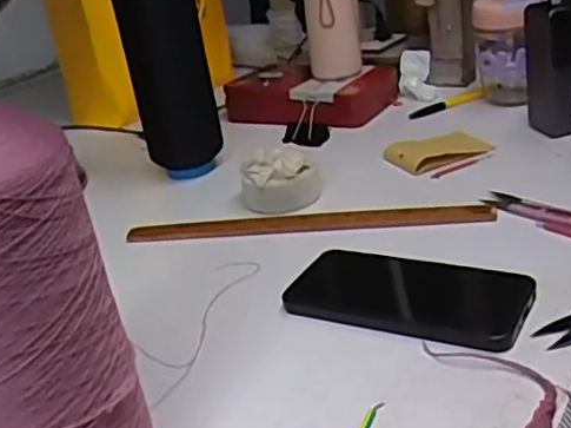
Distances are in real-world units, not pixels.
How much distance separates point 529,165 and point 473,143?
0.071 meters

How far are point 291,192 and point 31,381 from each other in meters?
0.407

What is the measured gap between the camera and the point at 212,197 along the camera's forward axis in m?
0.767

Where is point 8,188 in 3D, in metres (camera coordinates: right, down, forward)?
(-0.104, -0.010, 0.277)

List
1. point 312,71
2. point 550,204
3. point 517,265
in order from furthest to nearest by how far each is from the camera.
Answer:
point 312,71 → point 550,204 → point 517,265

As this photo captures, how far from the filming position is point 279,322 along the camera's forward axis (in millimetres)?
522

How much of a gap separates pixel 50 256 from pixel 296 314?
9.93 inches

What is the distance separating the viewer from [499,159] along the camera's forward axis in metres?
0.725

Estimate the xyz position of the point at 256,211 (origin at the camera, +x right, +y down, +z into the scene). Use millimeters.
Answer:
(-28, -2, 698)

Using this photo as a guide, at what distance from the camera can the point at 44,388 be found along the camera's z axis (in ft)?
1.004

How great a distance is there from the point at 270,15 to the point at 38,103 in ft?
2.091

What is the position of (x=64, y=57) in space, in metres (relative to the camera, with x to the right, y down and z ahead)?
(-0.326, -0.231, 1.074)

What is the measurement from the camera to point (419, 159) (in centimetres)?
73.4

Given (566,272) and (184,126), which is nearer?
(566,272)

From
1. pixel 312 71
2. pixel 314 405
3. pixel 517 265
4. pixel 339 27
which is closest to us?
pixel 314 405

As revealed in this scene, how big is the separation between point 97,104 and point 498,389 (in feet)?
2.726

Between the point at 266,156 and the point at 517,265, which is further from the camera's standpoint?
the point at 266,156

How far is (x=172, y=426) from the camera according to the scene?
16.93 inches

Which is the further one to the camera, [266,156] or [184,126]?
[184,126]

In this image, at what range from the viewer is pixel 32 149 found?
0.294m

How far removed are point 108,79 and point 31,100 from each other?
578 mm

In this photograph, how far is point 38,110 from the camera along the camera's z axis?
1.569 metres

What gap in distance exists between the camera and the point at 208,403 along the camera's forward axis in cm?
44.7
